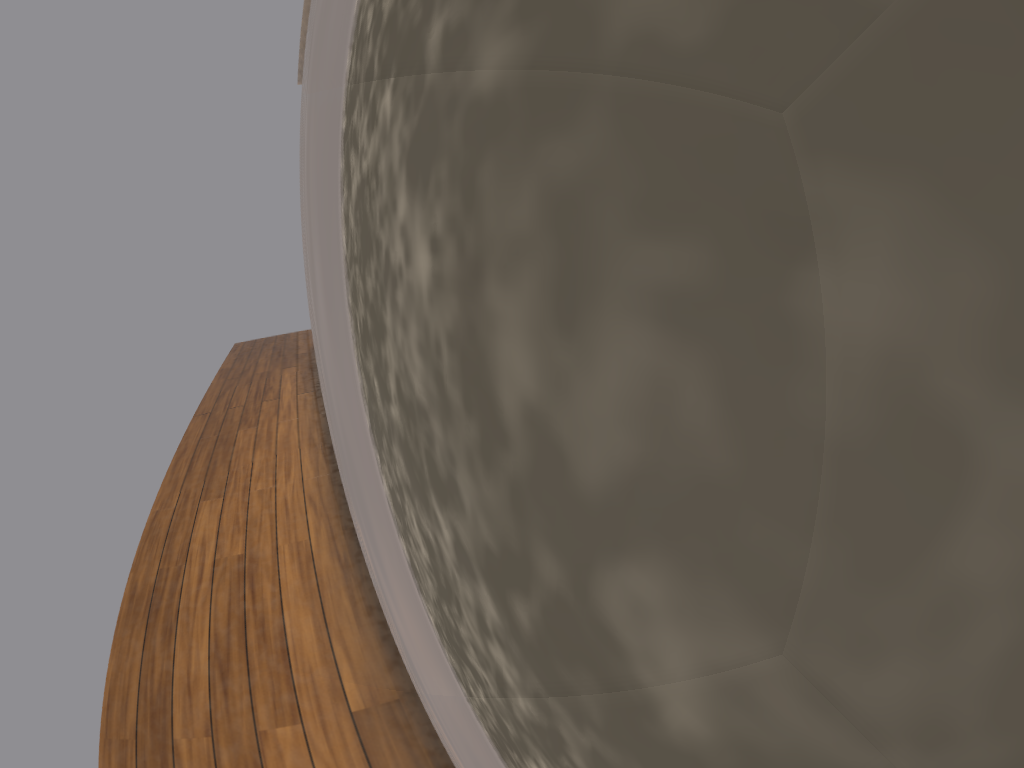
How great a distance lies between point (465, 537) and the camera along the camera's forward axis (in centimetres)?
30.2

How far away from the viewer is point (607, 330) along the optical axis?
0.12m

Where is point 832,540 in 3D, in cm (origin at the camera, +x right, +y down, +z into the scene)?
(6.9, 3.4, 6.2)

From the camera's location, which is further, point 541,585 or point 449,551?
point 449,551

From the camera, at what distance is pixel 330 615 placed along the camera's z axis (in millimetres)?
1017

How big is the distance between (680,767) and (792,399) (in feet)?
0.56

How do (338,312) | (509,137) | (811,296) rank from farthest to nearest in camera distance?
1. (509,137)
2. (811,296)
3. (338,312)

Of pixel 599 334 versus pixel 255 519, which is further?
pixel 255 519

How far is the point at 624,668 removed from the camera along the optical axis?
0.14 metres

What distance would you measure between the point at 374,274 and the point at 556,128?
36.9 cm

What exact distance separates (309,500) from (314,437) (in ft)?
2.02

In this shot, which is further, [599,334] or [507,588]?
[507,588]

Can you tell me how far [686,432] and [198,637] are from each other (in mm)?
1494

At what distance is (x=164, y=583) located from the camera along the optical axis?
3.161ft

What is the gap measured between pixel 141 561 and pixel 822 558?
6.492 feet

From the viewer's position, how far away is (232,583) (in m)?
1.06

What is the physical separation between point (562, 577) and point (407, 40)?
1.266 ft

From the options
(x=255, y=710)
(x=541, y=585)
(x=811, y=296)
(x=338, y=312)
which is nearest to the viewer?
(x=338, y=312)

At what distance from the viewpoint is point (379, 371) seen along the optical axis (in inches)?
20.18

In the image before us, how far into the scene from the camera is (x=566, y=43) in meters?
0.10

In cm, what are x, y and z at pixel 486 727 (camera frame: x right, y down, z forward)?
(-4.3, 57.8, 49.8)

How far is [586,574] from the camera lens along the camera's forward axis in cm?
15.3

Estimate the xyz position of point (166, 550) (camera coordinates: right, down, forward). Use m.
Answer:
(-1.432, 0.690, 1.116)
